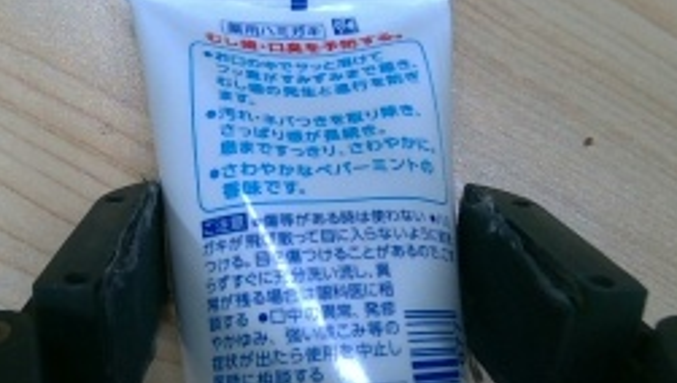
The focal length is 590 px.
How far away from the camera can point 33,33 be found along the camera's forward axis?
0.11 metres

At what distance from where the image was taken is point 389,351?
81 millimetres

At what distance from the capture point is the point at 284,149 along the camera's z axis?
3.60 inches

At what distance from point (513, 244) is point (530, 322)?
0.034 ft

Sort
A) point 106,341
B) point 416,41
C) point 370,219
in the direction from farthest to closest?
point 416,41 → point 370,219 → point 106,341

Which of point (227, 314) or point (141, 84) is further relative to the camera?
point (141, 84)

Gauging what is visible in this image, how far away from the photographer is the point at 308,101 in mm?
98

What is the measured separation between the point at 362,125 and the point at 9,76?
6.7 centimetres

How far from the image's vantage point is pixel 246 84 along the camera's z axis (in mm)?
98

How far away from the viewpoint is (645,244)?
0.414 feet

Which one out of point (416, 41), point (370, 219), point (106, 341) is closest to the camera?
point (106, 341)

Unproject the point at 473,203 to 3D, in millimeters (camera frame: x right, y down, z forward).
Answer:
(20, 2, 93)

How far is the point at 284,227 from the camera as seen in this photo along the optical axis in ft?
0.28

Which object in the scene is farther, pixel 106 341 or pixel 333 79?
pixel 333 79

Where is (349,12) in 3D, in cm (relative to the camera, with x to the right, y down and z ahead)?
(0.2, -3.3, 10.9)

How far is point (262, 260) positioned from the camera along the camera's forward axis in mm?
83

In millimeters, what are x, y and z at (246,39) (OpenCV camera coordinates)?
(-16, -27, 103)

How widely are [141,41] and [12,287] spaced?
5.0cm

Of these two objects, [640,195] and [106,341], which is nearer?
[106,341]

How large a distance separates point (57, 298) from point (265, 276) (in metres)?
0.03

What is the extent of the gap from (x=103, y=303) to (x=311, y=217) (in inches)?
1.32

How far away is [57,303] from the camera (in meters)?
0.06
